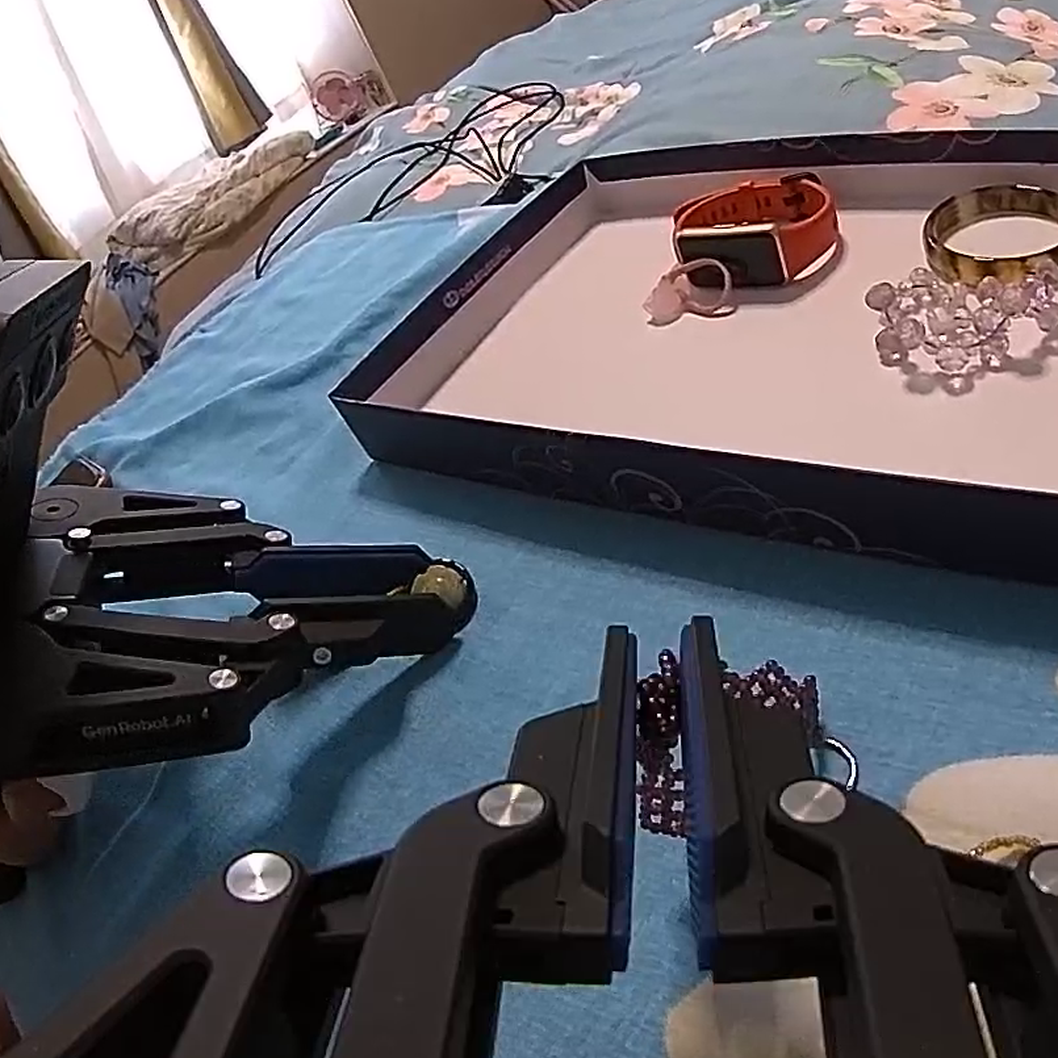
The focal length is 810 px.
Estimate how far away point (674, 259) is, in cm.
33.9
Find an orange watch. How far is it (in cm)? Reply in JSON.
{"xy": [774, 231], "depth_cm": 28.1}
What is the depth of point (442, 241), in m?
0.46
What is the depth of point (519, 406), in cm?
29.8
